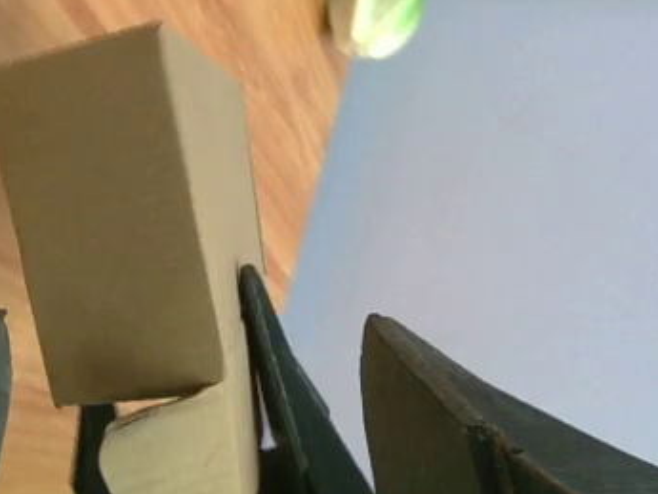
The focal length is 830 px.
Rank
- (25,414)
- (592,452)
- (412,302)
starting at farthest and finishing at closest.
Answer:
(412,302) → (25,414) → (592,452)

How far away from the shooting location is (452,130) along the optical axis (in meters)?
1.02

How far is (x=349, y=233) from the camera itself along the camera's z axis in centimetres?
100.4

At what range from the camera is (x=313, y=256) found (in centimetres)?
100.2

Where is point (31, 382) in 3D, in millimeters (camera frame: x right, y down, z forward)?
(-168, 77, 449)

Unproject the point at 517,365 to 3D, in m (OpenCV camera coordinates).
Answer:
(0.197, 0.126, 0.930)

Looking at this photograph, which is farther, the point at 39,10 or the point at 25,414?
the point at 25,414

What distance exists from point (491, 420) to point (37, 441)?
423 millimetres

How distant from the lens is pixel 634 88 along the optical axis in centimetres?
99.9

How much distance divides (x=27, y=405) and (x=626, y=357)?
0.66 m

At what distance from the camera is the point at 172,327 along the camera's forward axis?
206 mm

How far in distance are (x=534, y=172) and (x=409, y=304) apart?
20.8 cm

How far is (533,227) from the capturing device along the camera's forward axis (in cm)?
97.1

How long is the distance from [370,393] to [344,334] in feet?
2.73

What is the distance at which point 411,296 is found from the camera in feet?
3.18

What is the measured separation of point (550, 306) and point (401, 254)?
0.554 feet

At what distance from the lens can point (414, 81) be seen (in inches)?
41.29

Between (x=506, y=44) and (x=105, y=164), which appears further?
(x=506, y=44)

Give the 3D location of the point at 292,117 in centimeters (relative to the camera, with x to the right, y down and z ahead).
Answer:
(-3.8, -12.9, 82.7)

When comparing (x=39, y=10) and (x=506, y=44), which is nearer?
(x=39, y=10)

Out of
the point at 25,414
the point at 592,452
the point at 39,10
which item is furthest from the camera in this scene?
the point at 25,414

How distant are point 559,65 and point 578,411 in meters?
0.40

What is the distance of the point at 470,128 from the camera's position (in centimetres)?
101.8
